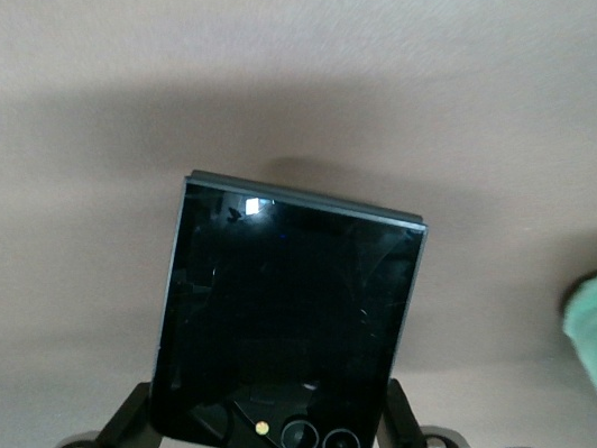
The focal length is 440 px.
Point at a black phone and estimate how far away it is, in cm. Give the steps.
Location: (290, 288)
Opposite edges: (165, 300), (396, 346)
Apparent size = √((396 - 165)² + (346 - 300)²) = 236 px
True size ≈ 7.1 cm
Depth = focal length · true size / apparent size = 440 · 7.1 / 236 = 13.2 cm
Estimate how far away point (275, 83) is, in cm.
14.2
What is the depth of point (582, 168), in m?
0.149
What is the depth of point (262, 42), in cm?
13.8
